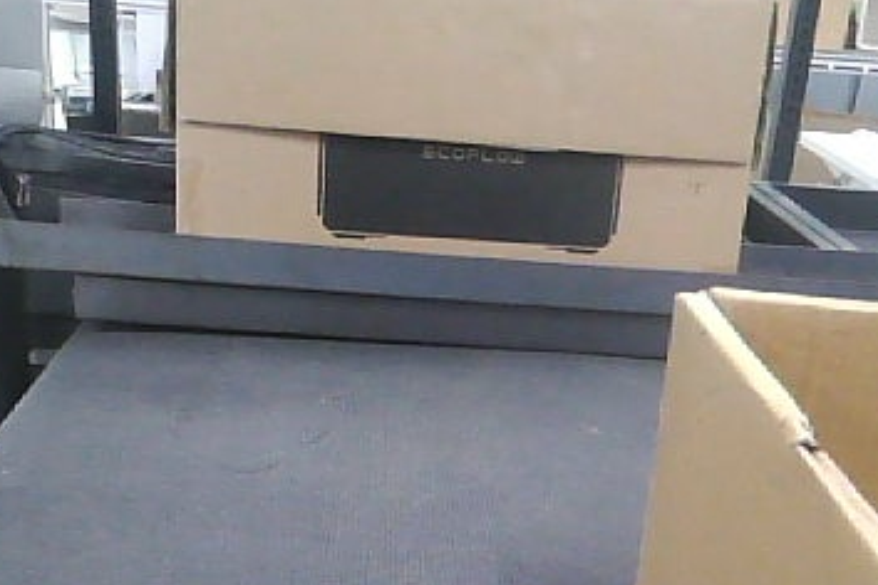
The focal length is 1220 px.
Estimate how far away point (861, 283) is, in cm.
92.9
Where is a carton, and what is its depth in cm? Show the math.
Location: (420, 107)
Edge pixels: (174, 86), (755, 135)
Span in the image = √((755 − 174)² + (135 − 86)²) = 583 px
Real span ≈ 46.6 cm
Depth = focal length × real span / span in the image = 1220 × 46.6 / 583 = 97.5 cm
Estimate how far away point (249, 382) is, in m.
0.937
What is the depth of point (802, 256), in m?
1.044
